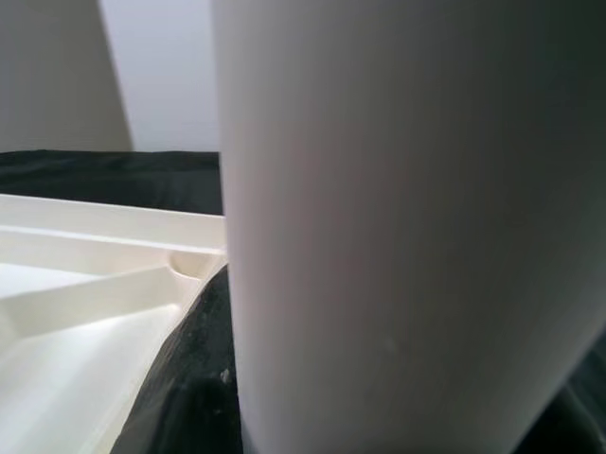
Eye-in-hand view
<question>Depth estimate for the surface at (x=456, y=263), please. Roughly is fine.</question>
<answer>~2 in</answer>
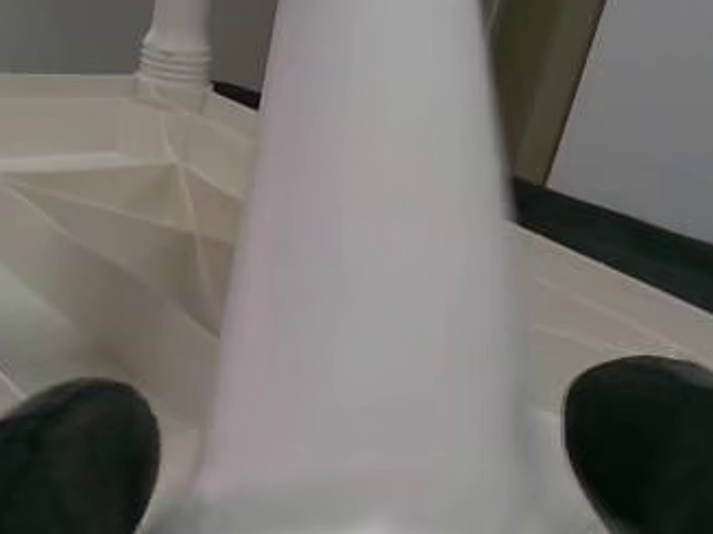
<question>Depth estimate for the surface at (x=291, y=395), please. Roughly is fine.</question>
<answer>~3 in</answer>
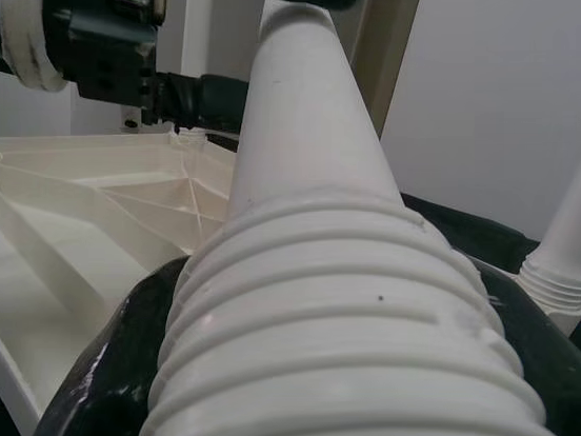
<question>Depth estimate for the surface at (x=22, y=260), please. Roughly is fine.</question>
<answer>~10 in</answer>
